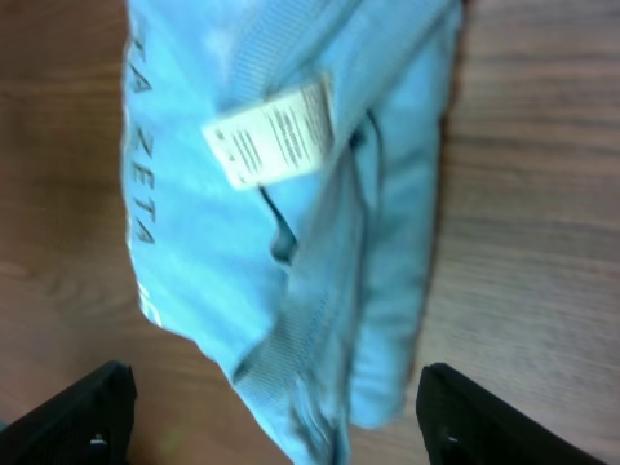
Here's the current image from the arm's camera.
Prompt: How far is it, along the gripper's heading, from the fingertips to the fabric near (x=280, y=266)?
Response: 0.079 m in the pointing direction.

